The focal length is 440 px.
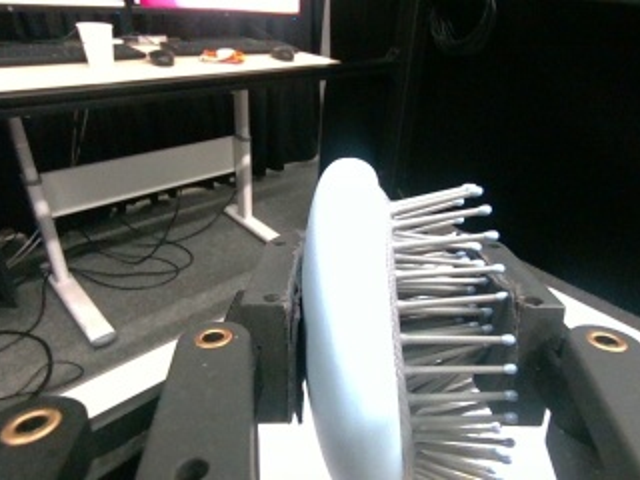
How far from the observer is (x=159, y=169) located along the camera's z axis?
1.60 meters

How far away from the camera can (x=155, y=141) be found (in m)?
1.61

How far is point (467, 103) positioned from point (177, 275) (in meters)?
1.15

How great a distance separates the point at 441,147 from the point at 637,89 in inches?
22.38

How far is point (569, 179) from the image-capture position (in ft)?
3.74

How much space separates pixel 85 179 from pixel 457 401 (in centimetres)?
159.3

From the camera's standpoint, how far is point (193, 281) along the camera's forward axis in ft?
5.15

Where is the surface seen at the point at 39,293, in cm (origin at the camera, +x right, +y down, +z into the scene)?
(-93.1, 17.6, 148.7)

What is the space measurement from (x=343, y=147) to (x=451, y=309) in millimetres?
1501

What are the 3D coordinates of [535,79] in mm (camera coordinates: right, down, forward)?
(586, -439, 1146)

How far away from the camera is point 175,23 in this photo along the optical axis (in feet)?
4.90

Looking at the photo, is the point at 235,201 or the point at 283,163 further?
the point at 283,163

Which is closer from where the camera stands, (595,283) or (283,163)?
(595,283)

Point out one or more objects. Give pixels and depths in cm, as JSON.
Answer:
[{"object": "cup", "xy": [99, 41], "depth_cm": 105.0}]

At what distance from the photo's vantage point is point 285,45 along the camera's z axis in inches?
57.77

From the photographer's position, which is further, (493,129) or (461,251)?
(493,129)

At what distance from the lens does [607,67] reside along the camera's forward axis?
3.326 feet

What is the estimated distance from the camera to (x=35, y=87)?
0.85 m
